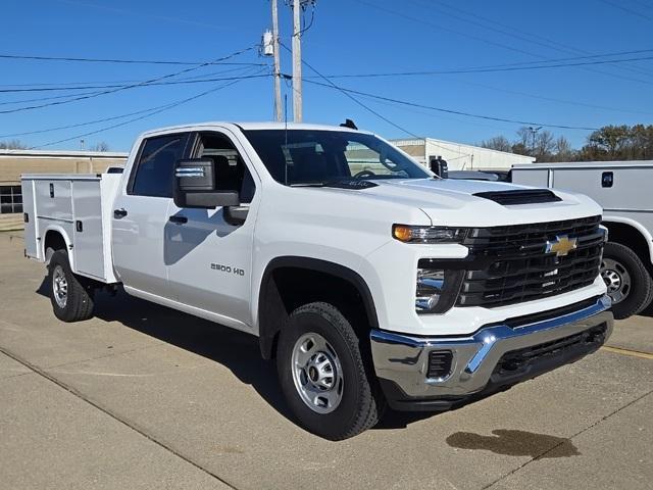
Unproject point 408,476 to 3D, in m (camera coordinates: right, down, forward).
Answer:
(0.46, 1.30, 3.79)

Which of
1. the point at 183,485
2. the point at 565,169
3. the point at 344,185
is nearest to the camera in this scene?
the point at 183,485

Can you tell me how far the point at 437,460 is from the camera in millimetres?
3980

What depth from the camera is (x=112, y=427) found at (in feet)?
15.0

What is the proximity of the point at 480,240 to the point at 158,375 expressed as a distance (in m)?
3.26

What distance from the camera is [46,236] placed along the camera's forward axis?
7898mm

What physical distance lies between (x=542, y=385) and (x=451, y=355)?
2.08 meters

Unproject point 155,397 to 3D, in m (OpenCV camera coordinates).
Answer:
(-1.30, 1.16, 5.14)

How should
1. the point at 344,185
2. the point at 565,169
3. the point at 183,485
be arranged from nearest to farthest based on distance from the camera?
the point at 183,485 → the point at 344,185 → the point at 565,169

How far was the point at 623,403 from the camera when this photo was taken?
4.88 m

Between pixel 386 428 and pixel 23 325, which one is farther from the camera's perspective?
pixel 23 325

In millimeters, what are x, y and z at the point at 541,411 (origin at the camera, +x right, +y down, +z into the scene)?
(1509, 1172, 4742)

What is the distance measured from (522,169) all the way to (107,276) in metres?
4.83

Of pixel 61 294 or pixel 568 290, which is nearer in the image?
pixel 568 290

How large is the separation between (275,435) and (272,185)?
65.5 inches

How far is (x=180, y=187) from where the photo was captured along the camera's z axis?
4.61m

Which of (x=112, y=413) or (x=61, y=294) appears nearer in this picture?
(x=112, y=413)

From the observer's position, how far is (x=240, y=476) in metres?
3.83

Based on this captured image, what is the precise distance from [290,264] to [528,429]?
1905mm

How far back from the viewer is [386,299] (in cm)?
368

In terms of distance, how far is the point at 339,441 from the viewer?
4.23 m

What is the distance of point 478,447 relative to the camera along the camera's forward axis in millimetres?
4172

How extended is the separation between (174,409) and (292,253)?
1.56m
